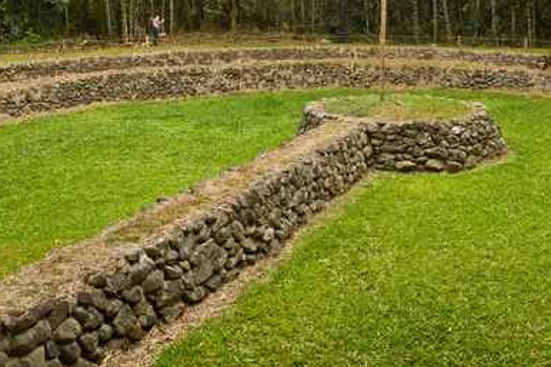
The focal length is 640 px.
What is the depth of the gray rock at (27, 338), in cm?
384.2
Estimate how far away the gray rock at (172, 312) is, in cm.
488.7
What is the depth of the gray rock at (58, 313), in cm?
405.9
